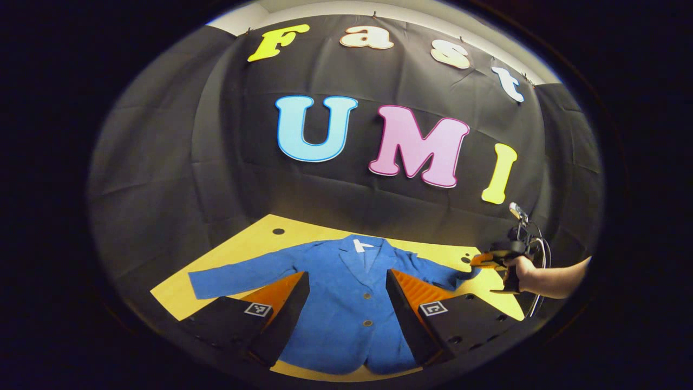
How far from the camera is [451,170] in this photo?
0.548m

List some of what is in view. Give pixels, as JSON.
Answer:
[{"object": "yellow counter", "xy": [173, 292]}]

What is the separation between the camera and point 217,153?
64.5 cm

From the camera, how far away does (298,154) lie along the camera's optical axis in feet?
2.082

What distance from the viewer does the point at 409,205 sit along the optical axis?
0.636 m

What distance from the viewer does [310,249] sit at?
0.534 meters

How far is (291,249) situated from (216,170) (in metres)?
0.593

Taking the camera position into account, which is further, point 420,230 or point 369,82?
point 420,230

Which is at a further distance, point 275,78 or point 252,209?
point 252,209

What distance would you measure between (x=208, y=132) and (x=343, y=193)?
29.06 inches

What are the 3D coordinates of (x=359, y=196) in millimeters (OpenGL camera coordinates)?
(53, 11, -666)

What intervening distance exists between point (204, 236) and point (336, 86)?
3.149 feet

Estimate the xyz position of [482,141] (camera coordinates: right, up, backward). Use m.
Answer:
(0.521, 0.252, -0.471)

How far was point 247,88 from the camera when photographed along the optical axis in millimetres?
537

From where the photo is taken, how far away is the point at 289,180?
2.272 ft

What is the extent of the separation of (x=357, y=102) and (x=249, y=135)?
0.490 meters

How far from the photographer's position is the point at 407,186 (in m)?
0.611
